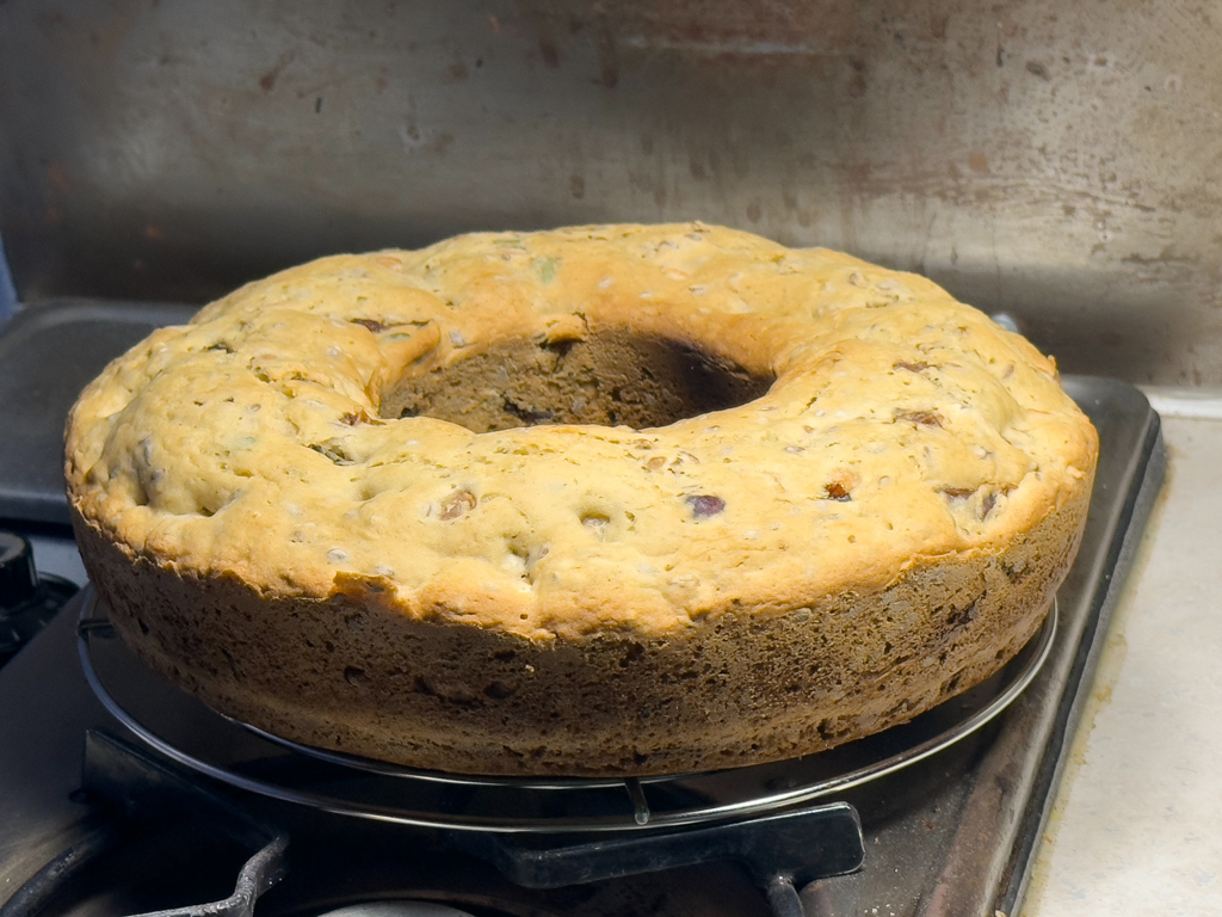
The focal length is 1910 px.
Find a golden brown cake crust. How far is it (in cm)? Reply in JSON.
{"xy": [579, 531], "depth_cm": 48.1}
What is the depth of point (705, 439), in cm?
50.7
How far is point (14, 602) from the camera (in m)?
0.61
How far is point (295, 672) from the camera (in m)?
0.49
